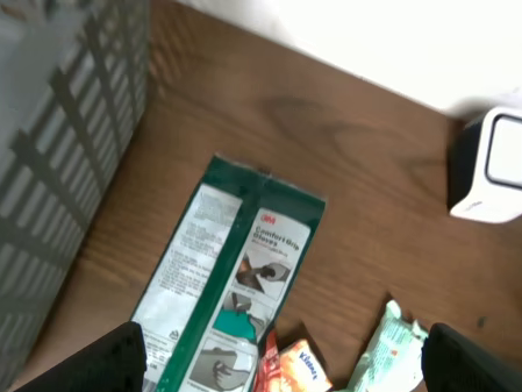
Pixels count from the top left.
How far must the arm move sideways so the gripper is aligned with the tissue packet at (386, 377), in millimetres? 103 mm to the right
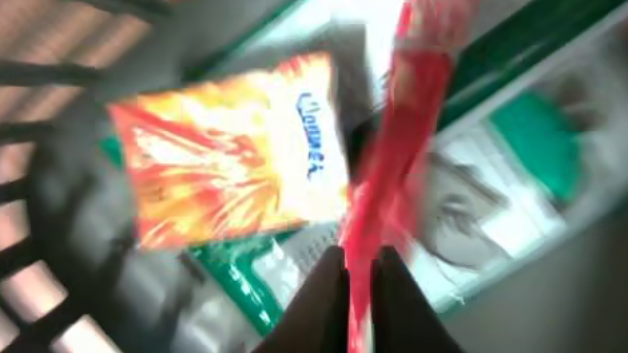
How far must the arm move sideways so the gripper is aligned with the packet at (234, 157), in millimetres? 37 mm to the left
